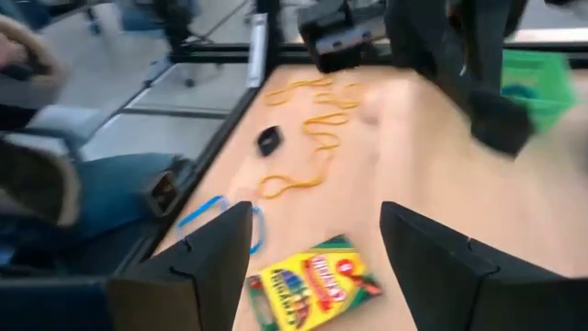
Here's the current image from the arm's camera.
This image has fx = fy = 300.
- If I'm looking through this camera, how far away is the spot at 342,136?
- 0.460 meters.
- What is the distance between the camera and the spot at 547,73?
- 0.460 meters.
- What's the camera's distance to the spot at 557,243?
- 0.297 meters.
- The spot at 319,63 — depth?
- 0.216 meters.
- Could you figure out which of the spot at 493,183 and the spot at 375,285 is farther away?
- The spot at 493,183.
